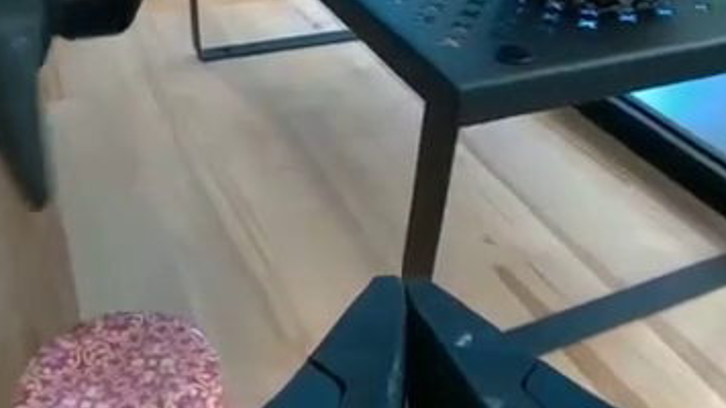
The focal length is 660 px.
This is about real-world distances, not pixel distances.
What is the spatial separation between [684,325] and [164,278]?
229mm

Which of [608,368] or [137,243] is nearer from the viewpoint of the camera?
[608,368]

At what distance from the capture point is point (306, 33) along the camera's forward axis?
50.9 cm

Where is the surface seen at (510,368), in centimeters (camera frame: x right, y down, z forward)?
(1.6, 1.8, 7.4)

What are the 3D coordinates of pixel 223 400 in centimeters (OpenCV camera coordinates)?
(-4.4, 6.2, 21.0)

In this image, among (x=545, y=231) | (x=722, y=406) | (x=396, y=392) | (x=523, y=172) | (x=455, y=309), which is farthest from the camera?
(x=523, y=172)

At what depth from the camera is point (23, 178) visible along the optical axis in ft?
0.621

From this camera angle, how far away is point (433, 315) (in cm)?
8.9

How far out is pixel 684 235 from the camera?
0.343m

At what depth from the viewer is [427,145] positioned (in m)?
0.186

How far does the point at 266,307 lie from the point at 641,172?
9.22 inches

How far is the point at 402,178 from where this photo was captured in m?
0.368

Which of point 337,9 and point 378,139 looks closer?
point 337,9

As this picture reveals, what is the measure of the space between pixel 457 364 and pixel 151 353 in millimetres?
162

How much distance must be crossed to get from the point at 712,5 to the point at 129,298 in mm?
248

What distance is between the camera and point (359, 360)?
2.97 inches

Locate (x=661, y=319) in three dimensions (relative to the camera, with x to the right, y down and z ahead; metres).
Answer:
(0.131, 0.050, 0.295)

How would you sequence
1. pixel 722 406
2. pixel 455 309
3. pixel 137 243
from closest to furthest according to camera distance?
pixel 455 309, pixel 722 406, pixel 137 243

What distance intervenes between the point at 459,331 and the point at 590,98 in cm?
12.1

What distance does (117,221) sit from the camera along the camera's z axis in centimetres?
32.3

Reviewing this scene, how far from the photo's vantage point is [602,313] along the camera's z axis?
29.5cm

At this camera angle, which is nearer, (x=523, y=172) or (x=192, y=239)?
(x=192, y=239)

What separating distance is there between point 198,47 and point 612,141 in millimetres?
285
